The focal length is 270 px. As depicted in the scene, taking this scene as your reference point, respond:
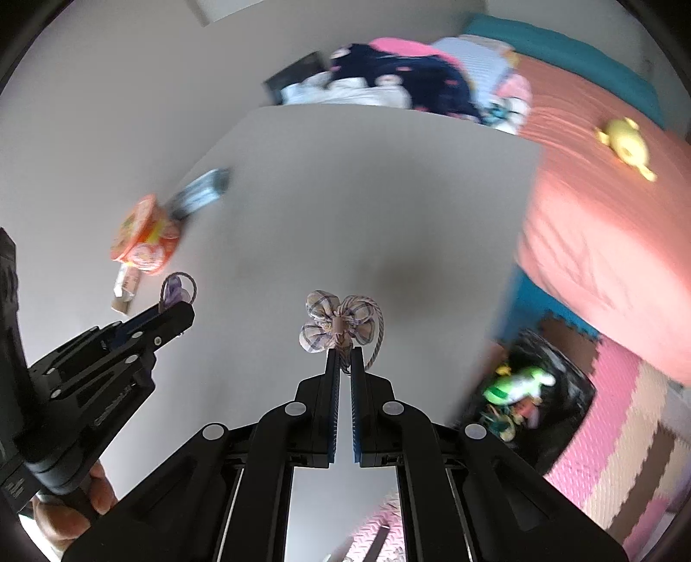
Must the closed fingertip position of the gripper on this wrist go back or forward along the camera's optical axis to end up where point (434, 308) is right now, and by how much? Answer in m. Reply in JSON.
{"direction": "forward", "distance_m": 0.040}

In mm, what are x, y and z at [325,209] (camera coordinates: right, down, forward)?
(-17, -73, 232)

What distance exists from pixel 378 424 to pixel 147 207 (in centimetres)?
32.2

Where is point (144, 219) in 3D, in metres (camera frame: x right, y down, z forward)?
(-0.221, -0.079, 0.227)

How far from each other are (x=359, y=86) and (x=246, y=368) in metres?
0.513

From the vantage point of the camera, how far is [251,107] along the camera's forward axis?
40.3 cm

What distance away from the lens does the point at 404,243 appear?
7.69 inches

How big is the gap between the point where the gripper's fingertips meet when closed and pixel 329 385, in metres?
0.037

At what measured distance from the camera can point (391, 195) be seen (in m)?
0.218

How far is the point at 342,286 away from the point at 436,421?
11.4cm

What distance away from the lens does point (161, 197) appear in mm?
358

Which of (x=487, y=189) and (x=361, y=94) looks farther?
(x=361, y=94)

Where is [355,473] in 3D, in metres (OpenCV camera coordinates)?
(0.007, 0.115, 0.139)

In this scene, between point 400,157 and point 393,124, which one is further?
point 393,124

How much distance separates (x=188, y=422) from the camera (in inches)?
7.26

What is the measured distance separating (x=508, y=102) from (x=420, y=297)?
0.747 meters

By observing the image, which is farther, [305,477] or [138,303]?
[138,303]

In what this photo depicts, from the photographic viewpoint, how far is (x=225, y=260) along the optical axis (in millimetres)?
245

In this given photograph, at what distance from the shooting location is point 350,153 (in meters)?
0.258

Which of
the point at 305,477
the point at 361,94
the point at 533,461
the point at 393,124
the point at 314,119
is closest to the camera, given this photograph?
the point at 305,477

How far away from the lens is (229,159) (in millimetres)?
338

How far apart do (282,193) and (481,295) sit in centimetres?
21.2

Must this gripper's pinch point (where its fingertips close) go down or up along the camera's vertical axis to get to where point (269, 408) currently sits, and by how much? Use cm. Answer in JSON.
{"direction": "down", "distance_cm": 4.8}

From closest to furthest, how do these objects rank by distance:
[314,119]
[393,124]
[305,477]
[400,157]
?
[305,477]
[400,157]
[393,124]
[314,119]

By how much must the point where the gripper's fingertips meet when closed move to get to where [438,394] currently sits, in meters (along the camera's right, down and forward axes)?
(0.057, 0.027, 0.018)

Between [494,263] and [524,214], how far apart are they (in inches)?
2.35

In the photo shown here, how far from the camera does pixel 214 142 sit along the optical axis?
15.27 inches
